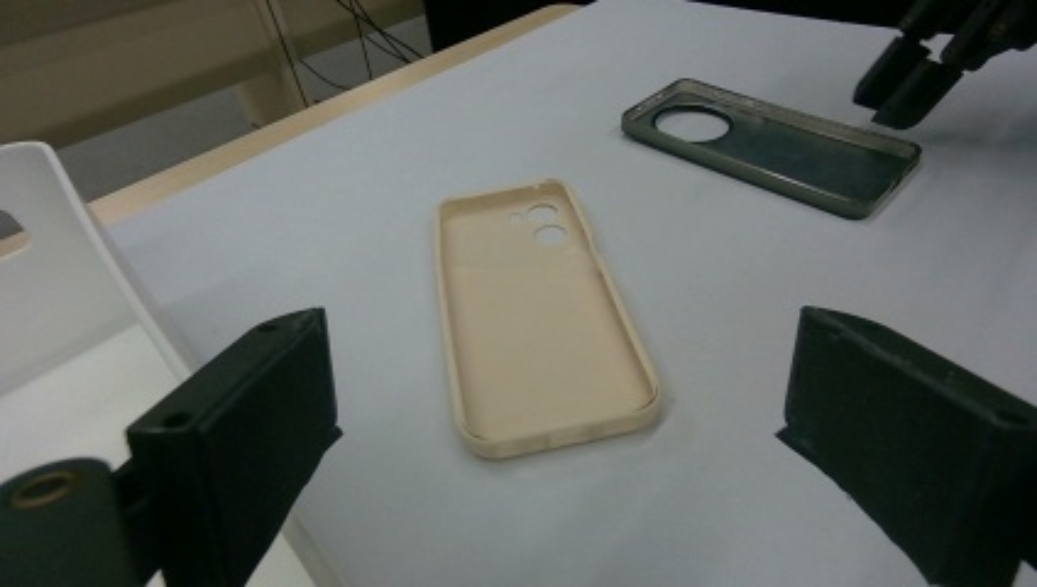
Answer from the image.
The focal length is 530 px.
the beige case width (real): 8.3 cm
